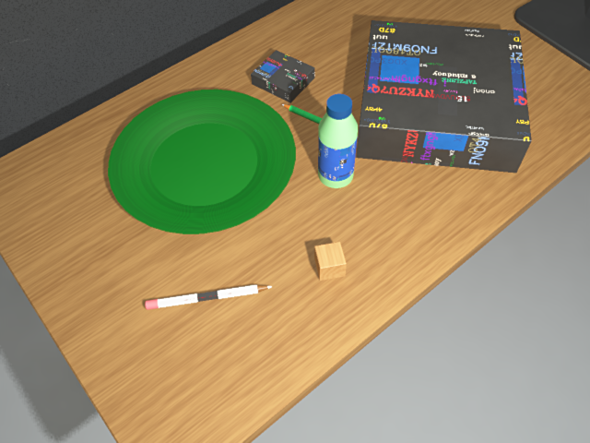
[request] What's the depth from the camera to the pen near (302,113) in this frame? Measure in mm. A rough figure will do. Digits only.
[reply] 833
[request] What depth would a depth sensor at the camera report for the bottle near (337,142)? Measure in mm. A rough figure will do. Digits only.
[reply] 691
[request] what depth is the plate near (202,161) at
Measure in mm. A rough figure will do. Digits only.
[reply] 793
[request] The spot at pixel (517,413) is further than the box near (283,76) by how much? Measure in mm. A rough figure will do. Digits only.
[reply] 413
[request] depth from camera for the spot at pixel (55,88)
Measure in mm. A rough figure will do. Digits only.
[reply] 949
